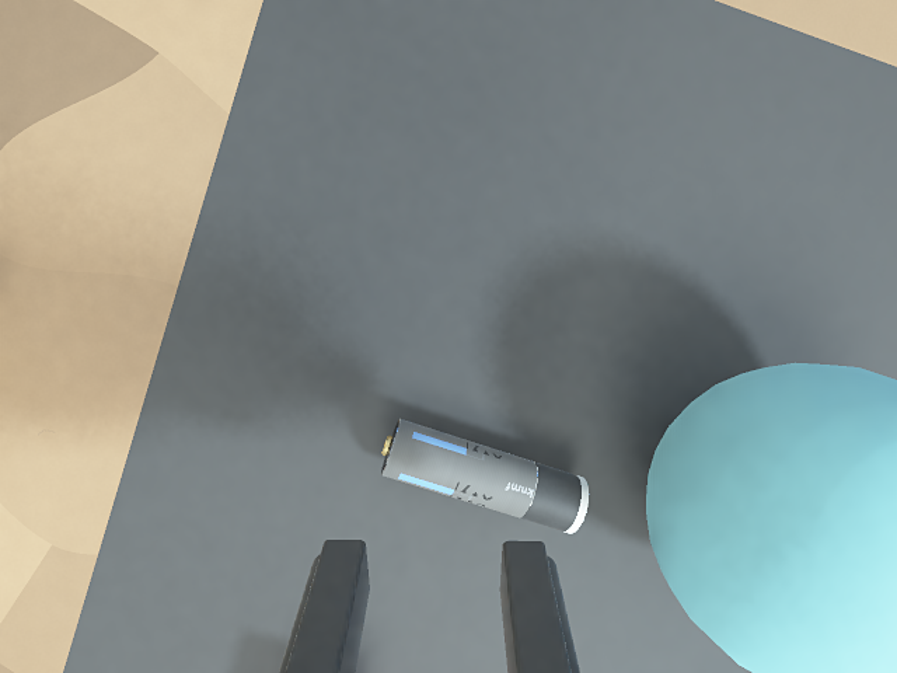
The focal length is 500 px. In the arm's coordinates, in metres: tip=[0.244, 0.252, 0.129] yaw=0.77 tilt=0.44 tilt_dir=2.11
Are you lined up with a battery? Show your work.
Battery: at (485, 477)
Going straight down, the gripper lands at: (423, 495)
Error right in the image ≈ 0.014 m
Error up in the image ≈ 0.007 m
Image right, in the arm's axes = (cos(yaw), sin(yaw)) = (cos(0.77), sin(0.77)) = (0.718, 0.696)
Image up, in the arm's axes = (-sin(yaw), cos(yaw)) = (-0.696, 0.718)
Move = error right × image right + error up × image up = 0.014 × (0.718, 0.696) + 0.007 × (-0.696, 0.718) = (0.005, 0.015) m
Goal = tip + move = (0.244, 0.252) + (0.005, 0.015) = (0.249, 0.267) m
Distance to move = √(0.005² + 0.015²) = 0.016 m
Lined up (within 0.02 m)? 0.016 < 0.02, so yes
